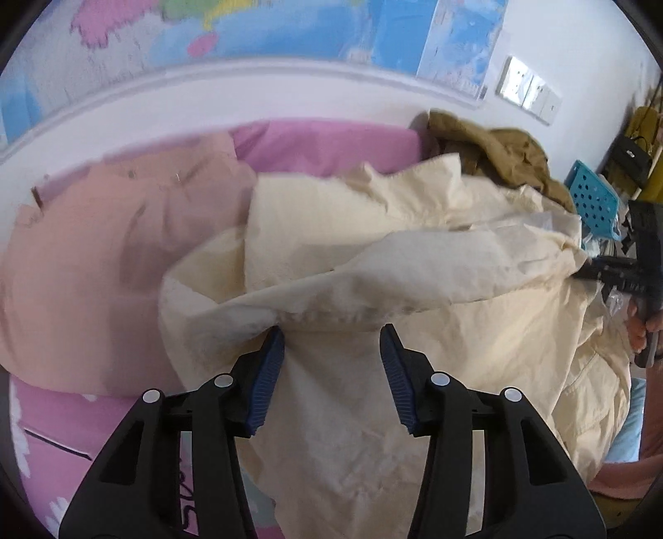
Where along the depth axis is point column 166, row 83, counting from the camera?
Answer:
Looks like 191 millimeters.
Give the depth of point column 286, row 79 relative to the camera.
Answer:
About 245 millimeters.
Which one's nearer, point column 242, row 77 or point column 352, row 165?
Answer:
Looks like point column 242, row 77.
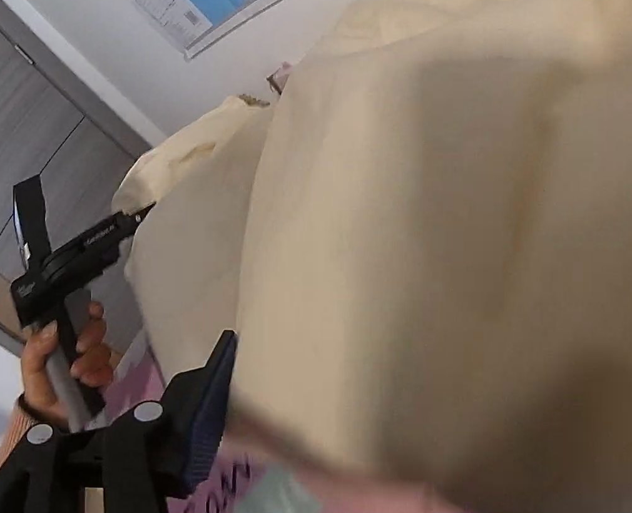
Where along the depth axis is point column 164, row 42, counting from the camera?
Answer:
Looks like 559 millimeters.
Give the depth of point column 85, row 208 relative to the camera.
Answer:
About 1059 millimeters.
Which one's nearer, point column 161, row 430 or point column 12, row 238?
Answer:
Looks like point column 161, row 430.
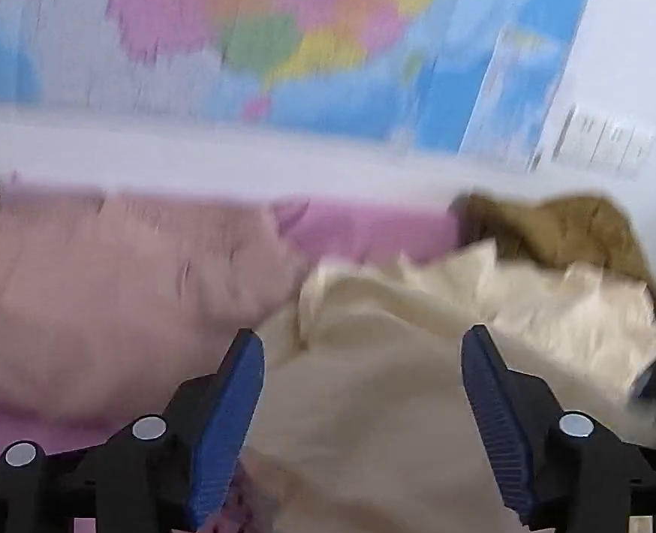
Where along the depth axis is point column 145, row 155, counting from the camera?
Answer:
Looks like 497 millimeters.
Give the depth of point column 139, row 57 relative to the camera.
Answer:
About 439 millimeters.
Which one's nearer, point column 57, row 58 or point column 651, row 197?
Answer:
Looks like point column 57, row 58.
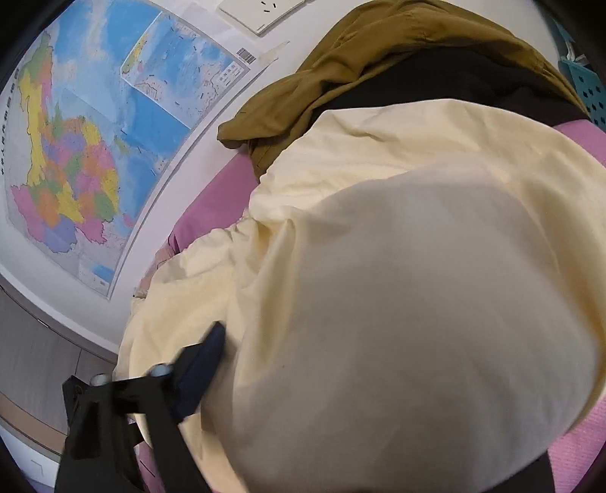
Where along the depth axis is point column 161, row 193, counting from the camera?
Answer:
Looks like 376 millimeters.
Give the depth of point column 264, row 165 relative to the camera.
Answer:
About 242 millimeters.
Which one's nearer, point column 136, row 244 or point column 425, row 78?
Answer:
Looks like point column 425, row 78.
